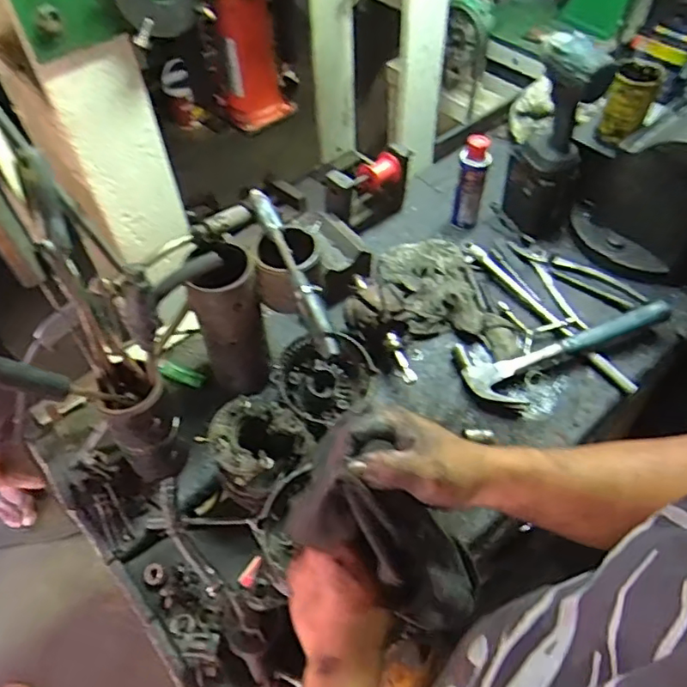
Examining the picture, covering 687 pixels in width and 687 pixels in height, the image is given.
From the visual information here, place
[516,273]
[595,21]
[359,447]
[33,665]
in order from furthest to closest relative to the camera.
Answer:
1. [595,21]
2. [33,665]
3. [516,273]
4. [359,447]

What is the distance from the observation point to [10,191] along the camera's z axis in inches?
22.83

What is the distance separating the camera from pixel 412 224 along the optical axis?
3.676 feet

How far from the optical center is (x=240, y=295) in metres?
0.70

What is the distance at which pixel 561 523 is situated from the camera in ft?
1.53

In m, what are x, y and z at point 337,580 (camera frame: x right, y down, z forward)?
(-0.005, 0.202, 0.489)

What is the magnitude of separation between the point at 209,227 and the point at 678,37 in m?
1.12

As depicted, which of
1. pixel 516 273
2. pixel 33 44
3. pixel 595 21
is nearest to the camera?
pixel 33 44

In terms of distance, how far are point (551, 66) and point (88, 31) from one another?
0.66m

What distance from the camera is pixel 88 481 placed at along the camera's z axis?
0.77 metres

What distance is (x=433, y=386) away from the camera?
0.88 m

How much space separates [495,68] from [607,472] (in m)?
1.52

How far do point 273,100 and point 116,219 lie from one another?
0.41m

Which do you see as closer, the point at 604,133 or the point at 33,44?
the point at 33,44

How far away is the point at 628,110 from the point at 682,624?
0.85m

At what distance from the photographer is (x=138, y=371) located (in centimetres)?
69.8

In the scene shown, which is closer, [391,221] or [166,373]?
[166,373]

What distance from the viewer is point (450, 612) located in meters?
0.68

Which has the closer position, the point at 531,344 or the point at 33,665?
the point at 531,344

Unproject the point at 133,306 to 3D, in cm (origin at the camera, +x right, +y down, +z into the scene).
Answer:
(-22.1, -3.9, 60.3)

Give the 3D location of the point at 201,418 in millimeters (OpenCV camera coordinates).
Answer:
(-212, 112, 858)

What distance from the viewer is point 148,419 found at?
26.90 inches

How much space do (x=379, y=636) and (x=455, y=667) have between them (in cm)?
8.3
